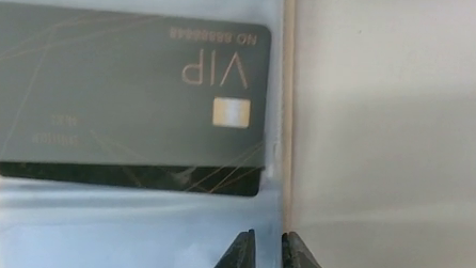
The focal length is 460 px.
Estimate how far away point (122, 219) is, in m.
0.155
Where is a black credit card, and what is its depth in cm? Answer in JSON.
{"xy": [125, 93], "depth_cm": 14.2}
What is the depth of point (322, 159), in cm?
15.6
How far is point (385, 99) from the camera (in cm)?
14.9
